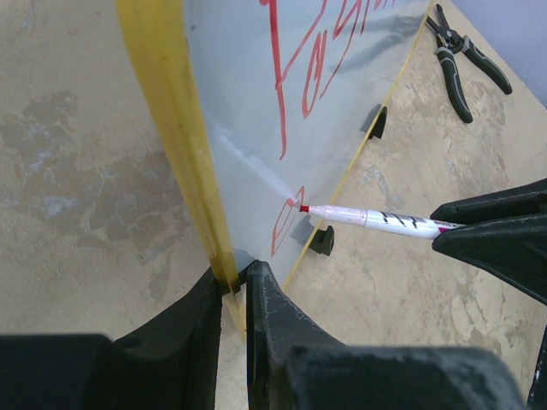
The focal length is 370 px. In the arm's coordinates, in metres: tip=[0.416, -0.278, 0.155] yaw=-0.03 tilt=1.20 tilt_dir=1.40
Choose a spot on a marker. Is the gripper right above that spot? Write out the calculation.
Marker: at (407, 225)
Going straight down, the gripper lands at: (240, 268)
Gap right in the image ~ 0.086 m
Gap up in the image ~ 0.027 m
Image right, in the arm's axes = (cos(yaw), sin(yaw)) = (cos(-0.03), sin(-0.03)) = (1.000, -0.030)
Image up, in the arm's axes = (-sin(yaw), cos(yaw)) = (0.030, 1.000)
Move = gap right * image right + gap up * image up = 0.086 * (1.000, -0.030) + 0.027 * (0.030, 1.000) = (0.087, 0.024) m
Target = tip + move = (0.416, -0.278) + (0.087, 0.024) = (0.503, -0.254) m
Distance to move = sqrt(0.087**2 + 0.024**2) = 0.090 m
Lined up (within 0.02 m)? 0.090 >= 0.02, so no
